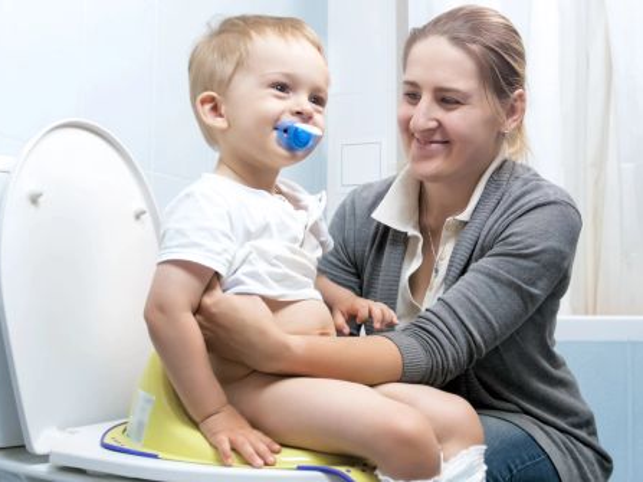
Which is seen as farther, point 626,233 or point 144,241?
point 626,233

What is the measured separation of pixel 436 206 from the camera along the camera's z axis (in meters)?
1.17

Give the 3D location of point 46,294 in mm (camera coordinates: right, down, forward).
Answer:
(-304, 59, 988)

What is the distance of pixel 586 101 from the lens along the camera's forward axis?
1742 millimetres

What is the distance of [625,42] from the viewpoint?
167 centimetres

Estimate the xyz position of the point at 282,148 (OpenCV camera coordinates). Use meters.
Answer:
(-0.04, -0.10, 0.97)

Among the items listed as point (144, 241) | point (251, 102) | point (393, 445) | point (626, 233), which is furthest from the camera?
point (626, 233)

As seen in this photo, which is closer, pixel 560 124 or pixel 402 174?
pixel 402 174

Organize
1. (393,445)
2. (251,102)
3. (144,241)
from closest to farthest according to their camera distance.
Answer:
(393,445), (251,102), (144,241)

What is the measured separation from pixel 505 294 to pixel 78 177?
20.2 inches

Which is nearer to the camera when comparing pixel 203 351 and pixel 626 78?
pixel 203 351

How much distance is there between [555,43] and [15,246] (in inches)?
46.3

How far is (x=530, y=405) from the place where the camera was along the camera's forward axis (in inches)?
40.0

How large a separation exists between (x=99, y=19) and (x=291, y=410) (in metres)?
0.77

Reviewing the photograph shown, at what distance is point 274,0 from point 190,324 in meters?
1.15

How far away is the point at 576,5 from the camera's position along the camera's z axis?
1.75 metres

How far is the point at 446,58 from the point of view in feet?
3.56

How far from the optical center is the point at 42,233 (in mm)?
988

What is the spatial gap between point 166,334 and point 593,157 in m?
1.15

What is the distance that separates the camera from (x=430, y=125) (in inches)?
42.6

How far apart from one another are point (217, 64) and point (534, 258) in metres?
0.42

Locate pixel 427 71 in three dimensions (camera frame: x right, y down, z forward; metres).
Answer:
(0.13, -0.21, 1.09)

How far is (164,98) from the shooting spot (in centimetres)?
149
